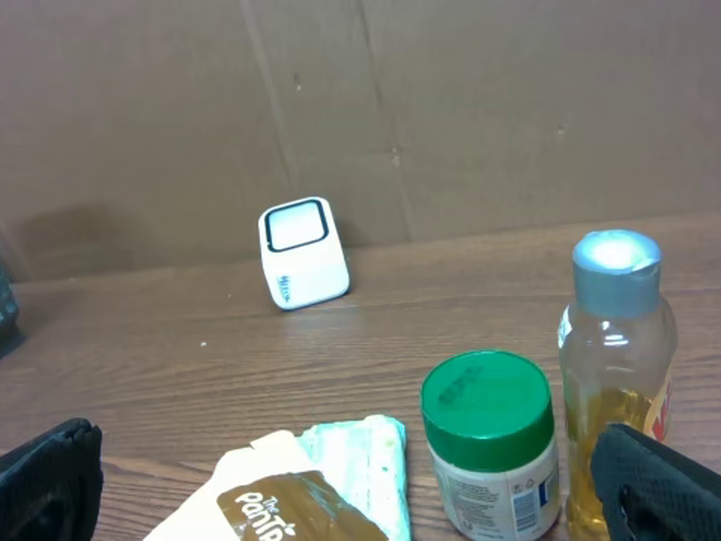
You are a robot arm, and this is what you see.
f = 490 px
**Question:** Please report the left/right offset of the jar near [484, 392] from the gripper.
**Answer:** Right: 61 mm.

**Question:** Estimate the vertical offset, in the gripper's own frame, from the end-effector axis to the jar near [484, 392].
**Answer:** Down: 87 mm.

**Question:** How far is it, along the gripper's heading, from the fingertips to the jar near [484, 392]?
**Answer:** 125 mm.

